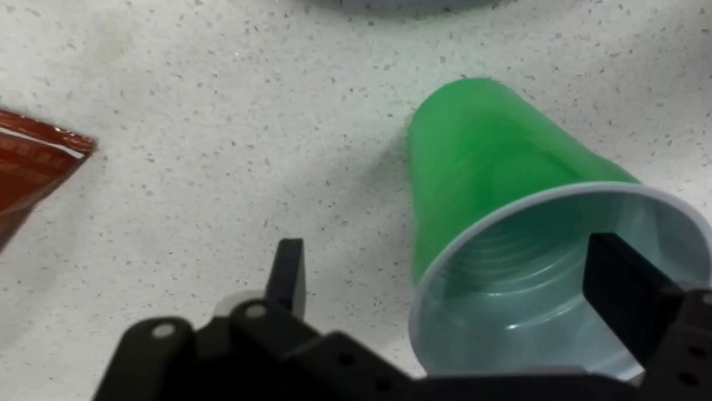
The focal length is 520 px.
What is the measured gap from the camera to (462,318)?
0.197m

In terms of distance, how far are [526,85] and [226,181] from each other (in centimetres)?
15.2

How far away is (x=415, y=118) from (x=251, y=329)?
0.529 feet

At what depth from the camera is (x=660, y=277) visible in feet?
0.425

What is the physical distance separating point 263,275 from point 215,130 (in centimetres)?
9.4

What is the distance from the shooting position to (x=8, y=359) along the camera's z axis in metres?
0.326

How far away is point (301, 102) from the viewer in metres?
0.242

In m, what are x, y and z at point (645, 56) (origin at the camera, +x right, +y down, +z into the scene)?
(0.132, -0.066, 0.241)

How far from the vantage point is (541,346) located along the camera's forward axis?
197 mm

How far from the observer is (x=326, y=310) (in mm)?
321

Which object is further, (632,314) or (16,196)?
(16,196)

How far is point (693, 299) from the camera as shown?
11.4 centimetres

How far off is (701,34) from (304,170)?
19.2cm

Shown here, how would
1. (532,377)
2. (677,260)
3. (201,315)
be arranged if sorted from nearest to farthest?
(532,377)
(677,260)
(201,315)

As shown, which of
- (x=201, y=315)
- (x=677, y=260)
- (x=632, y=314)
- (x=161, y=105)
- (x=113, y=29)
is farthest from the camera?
(x=201, y=315)

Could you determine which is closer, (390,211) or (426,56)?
(426,56)

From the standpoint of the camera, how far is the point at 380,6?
21.9 cm

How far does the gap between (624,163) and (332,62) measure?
161 mm

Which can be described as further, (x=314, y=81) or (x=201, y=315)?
(x=201, y=315)

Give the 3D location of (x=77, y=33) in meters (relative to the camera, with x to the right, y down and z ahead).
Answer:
(-0.117, -0.070, 0.216)

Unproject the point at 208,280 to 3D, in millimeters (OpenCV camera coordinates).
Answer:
(-85, 46, 301)

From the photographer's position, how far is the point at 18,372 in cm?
33.4

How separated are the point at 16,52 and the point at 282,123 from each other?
4.56 inches
